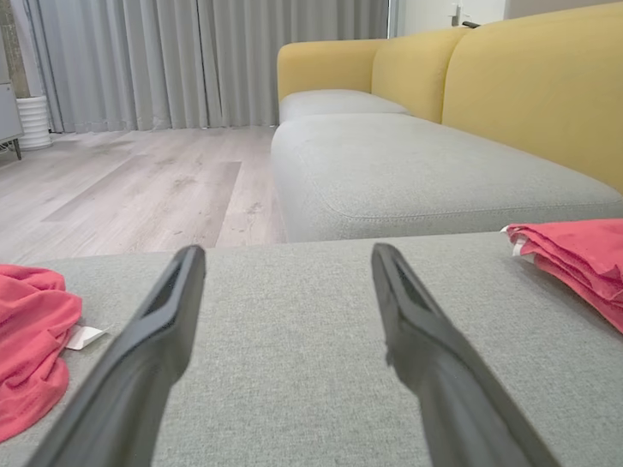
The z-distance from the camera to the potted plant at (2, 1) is 2.55m.
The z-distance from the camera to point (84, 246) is 1.36m.
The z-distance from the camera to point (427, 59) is 1.80m.
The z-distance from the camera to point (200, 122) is 3.63m.
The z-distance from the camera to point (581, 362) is 0.27m.
